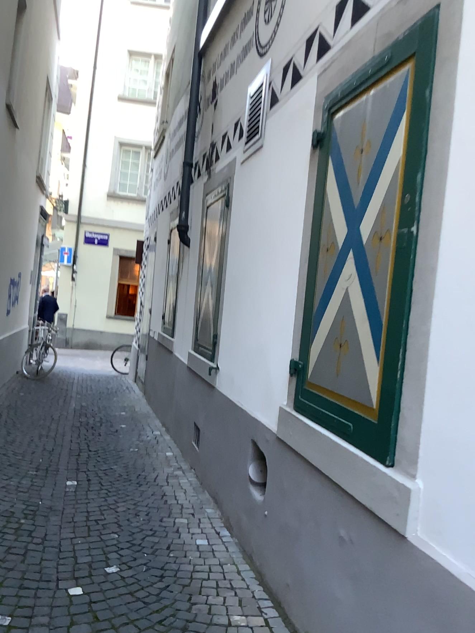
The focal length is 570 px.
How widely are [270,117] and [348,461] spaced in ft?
7.65

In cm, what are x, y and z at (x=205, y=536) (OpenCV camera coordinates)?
(-19, 134, 348)

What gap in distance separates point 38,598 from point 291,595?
116 cm

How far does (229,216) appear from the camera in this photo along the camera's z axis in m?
4.43

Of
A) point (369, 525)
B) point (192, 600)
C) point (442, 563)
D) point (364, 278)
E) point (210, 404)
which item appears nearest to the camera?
point (442, 563)

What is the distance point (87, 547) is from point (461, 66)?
2.96 metres

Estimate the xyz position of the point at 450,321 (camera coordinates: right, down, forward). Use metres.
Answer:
(0.62, 0.01, 1.66)

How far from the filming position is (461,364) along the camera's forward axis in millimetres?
1599

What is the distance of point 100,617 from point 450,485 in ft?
5.68

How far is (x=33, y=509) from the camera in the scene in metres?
3.67

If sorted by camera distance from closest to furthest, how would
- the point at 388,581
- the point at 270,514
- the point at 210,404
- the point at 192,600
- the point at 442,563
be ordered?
the point at 442,563, the point at 388,581, the point at 192,600, the point at 270,514, the point at 210,404

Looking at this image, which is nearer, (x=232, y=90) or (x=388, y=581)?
(x=388, y=581)

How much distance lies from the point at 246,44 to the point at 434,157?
3.22 meters

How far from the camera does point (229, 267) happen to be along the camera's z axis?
14.1ft

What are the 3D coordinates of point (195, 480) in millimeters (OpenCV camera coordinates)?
(-348, 1343, 4679)

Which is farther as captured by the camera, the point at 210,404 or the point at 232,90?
the point at 232,90

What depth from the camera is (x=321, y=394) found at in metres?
2.51

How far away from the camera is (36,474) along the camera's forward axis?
4.32 metres

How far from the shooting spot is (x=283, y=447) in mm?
2879

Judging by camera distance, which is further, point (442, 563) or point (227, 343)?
point (227, 343)

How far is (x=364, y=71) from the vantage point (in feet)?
7.66

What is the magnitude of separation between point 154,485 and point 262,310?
5.91 feet

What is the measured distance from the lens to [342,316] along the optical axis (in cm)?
237
